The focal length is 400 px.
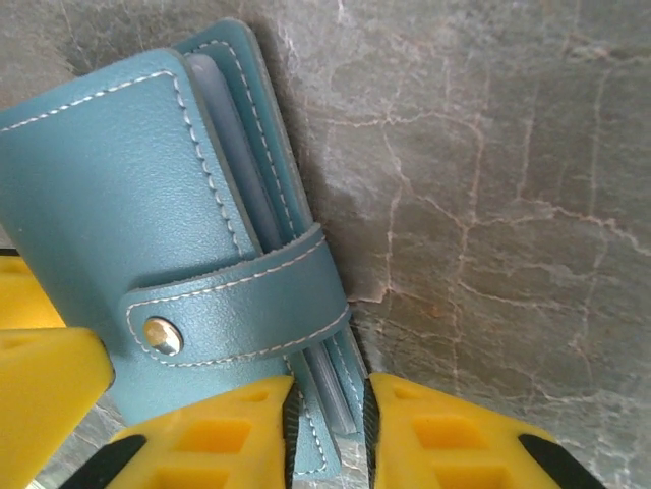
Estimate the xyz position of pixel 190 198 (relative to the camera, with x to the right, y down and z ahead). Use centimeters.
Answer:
(-2.6, -0.8, 7.4)

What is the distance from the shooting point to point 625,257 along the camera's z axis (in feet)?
0.213

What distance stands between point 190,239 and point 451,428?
0.060 meters

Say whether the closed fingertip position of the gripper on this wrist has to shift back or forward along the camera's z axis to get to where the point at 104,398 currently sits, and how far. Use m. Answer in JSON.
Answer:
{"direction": "forward", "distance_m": 0.077}

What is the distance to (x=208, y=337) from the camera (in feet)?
0.269

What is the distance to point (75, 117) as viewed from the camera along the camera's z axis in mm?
72

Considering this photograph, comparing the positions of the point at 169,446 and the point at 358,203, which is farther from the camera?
the point at 358,203

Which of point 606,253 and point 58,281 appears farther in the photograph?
point 58,281

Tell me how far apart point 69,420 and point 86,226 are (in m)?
0.042

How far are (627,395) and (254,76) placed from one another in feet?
0.303

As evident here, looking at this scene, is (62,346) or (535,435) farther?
(62,346)

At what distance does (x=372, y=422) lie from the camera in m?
0.082

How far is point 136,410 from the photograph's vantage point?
0.108 meters

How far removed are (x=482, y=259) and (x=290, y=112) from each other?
47 millimetres

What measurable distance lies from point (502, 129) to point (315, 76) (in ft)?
0.114

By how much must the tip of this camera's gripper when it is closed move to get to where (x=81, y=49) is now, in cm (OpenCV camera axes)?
(-6.0, -8.2, 0.2)

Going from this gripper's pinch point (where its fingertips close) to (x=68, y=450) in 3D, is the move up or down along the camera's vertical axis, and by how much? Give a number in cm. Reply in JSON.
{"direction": "down", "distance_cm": 8.0}

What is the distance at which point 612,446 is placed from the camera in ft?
0.261

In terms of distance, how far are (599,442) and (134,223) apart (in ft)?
0.342

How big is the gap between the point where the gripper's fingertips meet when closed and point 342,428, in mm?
15

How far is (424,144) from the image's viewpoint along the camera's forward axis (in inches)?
2.79

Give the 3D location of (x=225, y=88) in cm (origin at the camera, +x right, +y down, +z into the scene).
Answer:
(-1.9, -2.8, 7.3)

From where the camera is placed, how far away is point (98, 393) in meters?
0.092

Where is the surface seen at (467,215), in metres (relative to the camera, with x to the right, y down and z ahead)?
(0.025, -0.005, 0.073)

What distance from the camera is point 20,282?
0.368 feet
